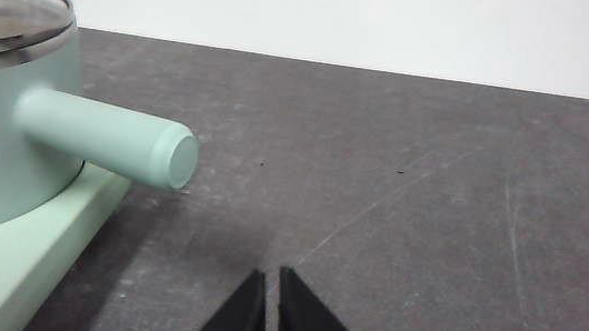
[request] the long green handle at (107, 137), width
[reply] ~29 millimetres
[request] What's the range from the camera to the long green handle at (107, 137)?
[reply] ~223 millimetres
[request] How much length does the long green handle at (107, 137) have?
[reply] ~89 millimetres
